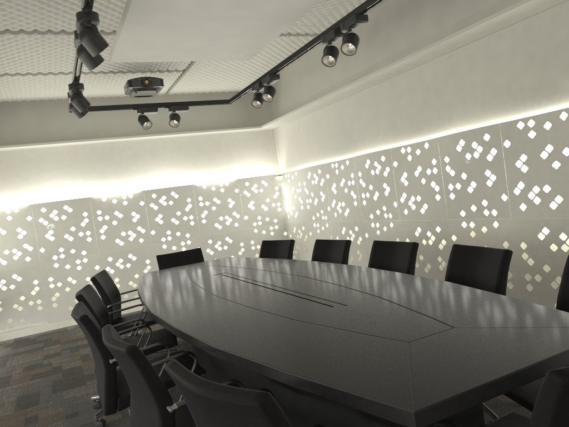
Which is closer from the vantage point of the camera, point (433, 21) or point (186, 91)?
point (433, 21)

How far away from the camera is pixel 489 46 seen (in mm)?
3398

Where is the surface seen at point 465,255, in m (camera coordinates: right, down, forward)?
(0.91, 0.21, 2.49)

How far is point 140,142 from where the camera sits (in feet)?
19.5

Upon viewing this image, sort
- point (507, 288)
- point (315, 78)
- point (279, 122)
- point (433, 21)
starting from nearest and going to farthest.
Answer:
point (507, 288)
point (433, 21)
point (315, 78)
point (279, 122)

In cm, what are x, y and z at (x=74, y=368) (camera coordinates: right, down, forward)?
(-168, 123, 393)

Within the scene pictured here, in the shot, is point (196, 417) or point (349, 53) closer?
point (196, 417)

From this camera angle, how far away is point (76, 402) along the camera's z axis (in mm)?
3175

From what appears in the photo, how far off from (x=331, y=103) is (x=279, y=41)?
1094mm

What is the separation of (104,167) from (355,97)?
3.01 metres

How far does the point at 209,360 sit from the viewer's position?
273 centimetres

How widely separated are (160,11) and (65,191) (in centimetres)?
366

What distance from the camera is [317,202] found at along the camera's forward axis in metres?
5.76

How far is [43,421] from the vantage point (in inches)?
116

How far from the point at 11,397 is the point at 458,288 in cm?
313

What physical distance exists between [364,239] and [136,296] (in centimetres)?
282

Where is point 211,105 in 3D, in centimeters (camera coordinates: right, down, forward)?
(-93, -138, 634)

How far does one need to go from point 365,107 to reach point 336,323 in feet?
11.0

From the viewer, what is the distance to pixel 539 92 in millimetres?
3112

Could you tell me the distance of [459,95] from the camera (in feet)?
12.1

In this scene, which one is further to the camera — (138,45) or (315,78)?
(315,78)

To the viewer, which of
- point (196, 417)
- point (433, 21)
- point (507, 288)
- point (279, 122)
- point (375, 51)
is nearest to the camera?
point (196, 417)

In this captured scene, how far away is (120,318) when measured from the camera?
3.77 metres
